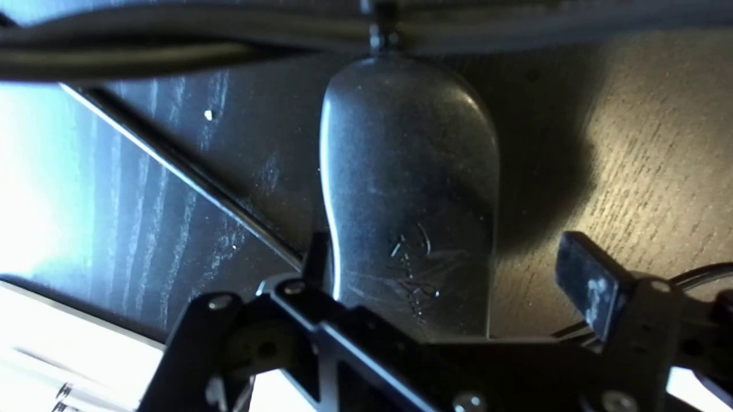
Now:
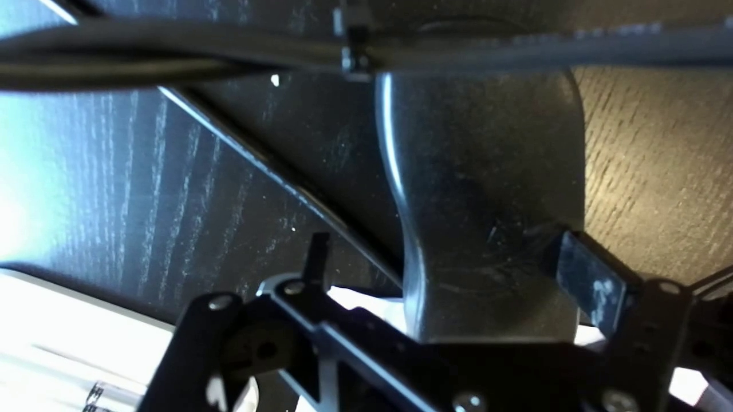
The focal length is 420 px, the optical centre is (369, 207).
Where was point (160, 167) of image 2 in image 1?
[117, 191]
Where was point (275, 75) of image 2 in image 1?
[209, 110]
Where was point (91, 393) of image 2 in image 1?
[60, 392]
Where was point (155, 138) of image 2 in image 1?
[112, 165]
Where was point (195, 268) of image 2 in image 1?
[151, 281]
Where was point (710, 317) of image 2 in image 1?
on the gripper
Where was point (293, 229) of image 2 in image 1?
[234, 246]
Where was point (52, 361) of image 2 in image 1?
[31, 362]
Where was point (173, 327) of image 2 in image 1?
[135, 335]
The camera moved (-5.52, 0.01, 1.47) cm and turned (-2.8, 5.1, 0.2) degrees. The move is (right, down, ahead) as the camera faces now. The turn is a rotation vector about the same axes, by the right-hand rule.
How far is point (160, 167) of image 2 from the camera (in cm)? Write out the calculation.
Match in image 1: (117, 191)
Lens distortion: small
With the camera's turn undone = (117, 191) rotated by (2.8, -5.1, -0.2) degrees = (62, 170)
Disparity in x = 62 - 160 = -98 px
Pixels from centre = 62 - 369 = -307 px
Depth = (focal length · move right - pixels from centre · move ahead) / disparity = (420 · (-5.52) - (-307) · 1.47) / (-98) = (-2318.4 - (-451.29)) / (-98) = -1867.11 / (-98) = 19.1 cm
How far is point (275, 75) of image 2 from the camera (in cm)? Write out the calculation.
Match in image 1: (209, 110)
Lens distortion: small
With the camera's turn undone = (209, 110) rotated by (2.8, -5.1, -0.2) degrees = (162, 84)
Disparity in x = 162 - 275 = -113 px
Pixels from centre = 162 - 369 = -207 px
Depth = (focal length · move right - pixels from centre · move ahead) / disparity = (420 · (-5.52) - (-207) · 1.47) / (-113) = (-2318.4 - (-304.29)) / (-113) = -2014.11 / (-113) = 17.8 cm
